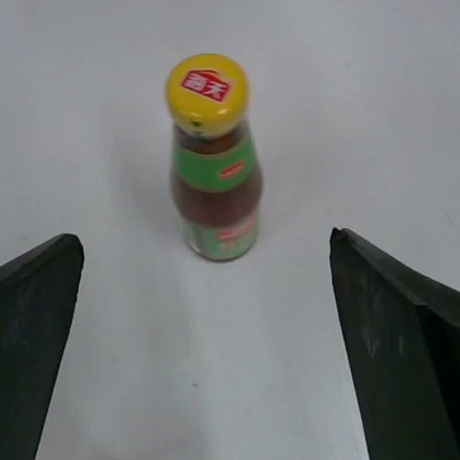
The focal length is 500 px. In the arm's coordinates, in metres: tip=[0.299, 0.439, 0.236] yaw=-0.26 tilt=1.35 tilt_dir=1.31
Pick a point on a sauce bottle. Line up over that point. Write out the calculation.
Sauce bottle: pixel (216, 178)
Where the gripper would land: (218, 347)
Offset right in the image ~ 0.002 m
Offset up in the image ~ 0.056 m
Image right, in the arm's axes = (cos(yaw), sin(yaw)) = (cos(-0.26), sin(-0.26)) = (0.966, -0.257)
Image up, in the arm's axes = (-sin(yaw), cos(yaw)) = (0.257, 0.966)
Move = offset right * image right + offset up * image up = 0.002 * (0.966, -0.257) + 0.056 * (0.257, 0.966) = (0.016, 0.054) m
Goal = tip + move = (0.299, 0.439) + (0.016, 0.054) = (0.315, 0.493) m
Length of the move = sqrt(0.016**2 + 0.054**2) = 0.056 m
Lined up already (within 0.02 m)? 0.056 >= 0.02, so no
